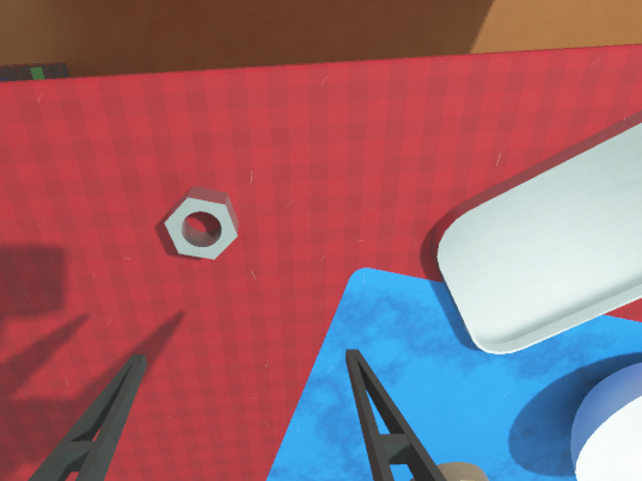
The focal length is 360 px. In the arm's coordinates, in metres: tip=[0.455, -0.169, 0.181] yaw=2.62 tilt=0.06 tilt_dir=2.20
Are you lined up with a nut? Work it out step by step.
Nut: at (196, 238)
Spot straight below the gripper: (247, 197)
Error right in the picture ≈ -0.033 m
Error up in the picture ≈ -0.023 m
Picture right, in the arm's axes = (cos(yaw), sin(yaw)) = (cos(2.62), sin(2.62)) = (-0.867, 0.498)
Picture up, in the arm's axes = (-sin(yaw), cos(yaw)) = (-0.498, -0.867)
Move = error right × picture right + error up × picture up = -0.033 × (-0.867, 0.498) + (-0.023) × (-0.498, -0.867) = (0.040, 0.004) m
New position = tip + move = (0.455, -0.169) + (0.040, 0.004) = (0.495, -0.165) m
Length of the move = √(0.040² + 0.004²) = 0.040 m
Lined up (within 0.02 m)? 0.040 ≥ 0.02, so no
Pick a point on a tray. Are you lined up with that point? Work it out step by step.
Tray: at (555, 240)
Spot straight below the gripper: (247, 197)
Error right in the picture ≈ 0.218 m
Error up in the picture ≈ -0.044 m
Picture right, in the arm's axes = (cos(yaw), sin(yaw)) = (cos(2.62), sin(2.62)) = (-0.867, 0.498)
Picture up, in the arm's axes = (-sin(yaw), cos(yaw)) = (-0.498, -0.867)
Move = error right × picture right + error up × picture up = 0.218 × (-0.867, 0.498) + (-0.044) × (-0.498, -0.867) = (-0.167, 0.147) m
New position = tip + move = (0.455, -0.169) + (-0.167, 0.147) = (0.288, -0.022) m
Length of the move = √((-0.167)² + 0.147²) = 0.222 m
Lined up (within 0.02 m)? 0.222 ≥ 0.02, so no
